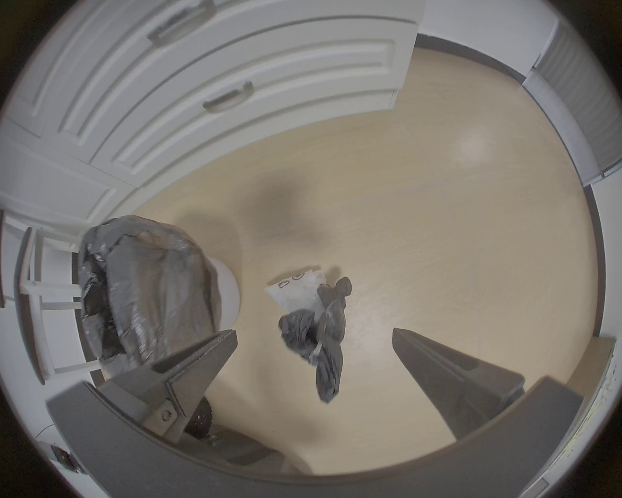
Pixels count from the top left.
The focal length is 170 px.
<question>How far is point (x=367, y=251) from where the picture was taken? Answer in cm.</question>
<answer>approx. 33.0cm</answer>
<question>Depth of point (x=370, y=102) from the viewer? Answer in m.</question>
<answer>approx. 0.330m</answer>
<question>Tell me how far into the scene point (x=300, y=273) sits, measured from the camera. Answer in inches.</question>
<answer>approx. 13.4in</answer>
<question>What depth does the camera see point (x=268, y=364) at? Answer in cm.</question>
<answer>approx. 32.2cm</answer>
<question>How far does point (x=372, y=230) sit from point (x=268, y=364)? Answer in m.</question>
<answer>approx. 0.368m</answer>
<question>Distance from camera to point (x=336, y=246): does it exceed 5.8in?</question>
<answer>yes</answer>
